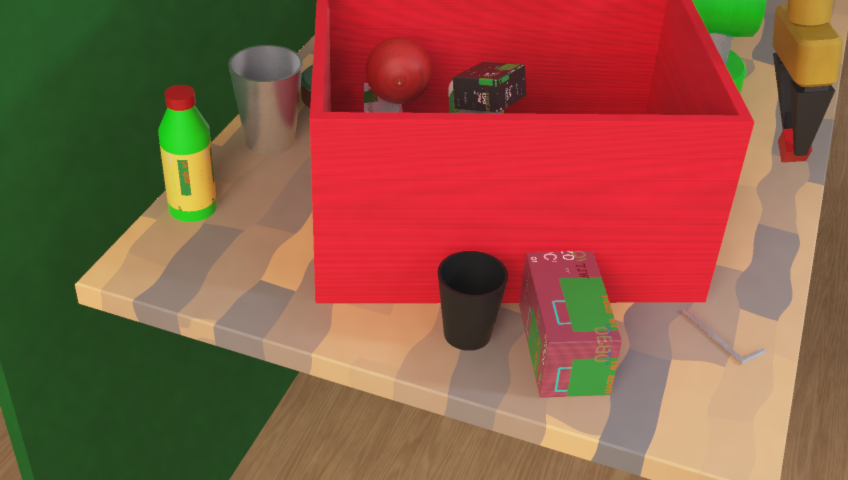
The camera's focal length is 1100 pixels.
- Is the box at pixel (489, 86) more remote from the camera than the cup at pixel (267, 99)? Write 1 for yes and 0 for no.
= 0
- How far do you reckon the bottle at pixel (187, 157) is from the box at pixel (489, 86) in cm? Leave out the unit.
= 32.7
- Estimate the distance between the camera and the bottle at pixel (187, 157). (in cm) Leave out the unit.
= 114.6
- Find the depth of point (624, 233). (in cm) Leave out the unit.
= 106.7
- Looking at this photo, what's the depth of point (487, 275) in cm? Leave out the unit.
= 106.1
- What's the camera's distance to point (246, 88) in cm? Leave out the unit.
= 123.9
